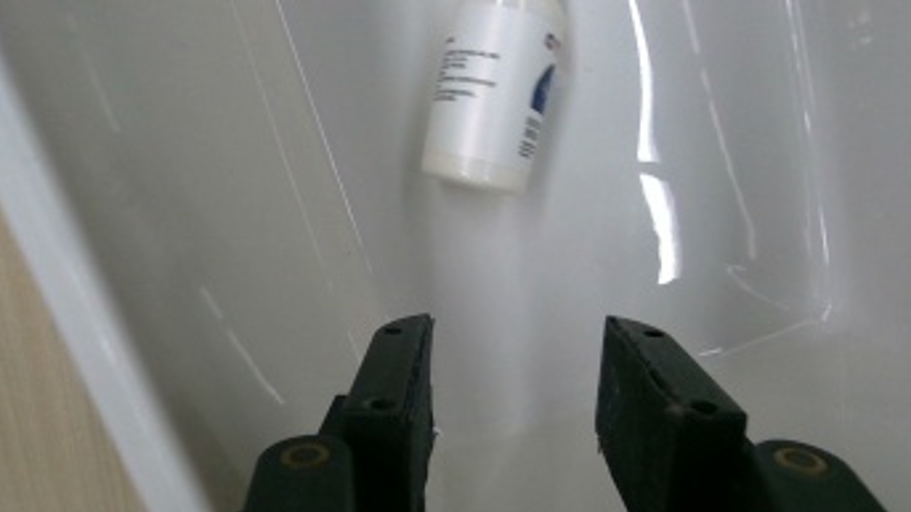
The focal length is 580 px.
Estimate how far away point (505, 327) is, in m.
0.200
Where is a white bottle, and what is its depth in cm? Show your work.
Pixel: (508, 33)
Endpoints: (440, 75), (546, 101)
Apparent span = √((546 - 440)² + (101 - 75)²) = 109 px
Real span ≈ 3.4 cm
Distance from the camera = focal length × real span / apparent span = 580 × 3.4 / 109 = 18.1 cm
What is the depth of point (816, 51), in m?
0.181
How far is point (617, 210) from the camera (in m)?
0.192
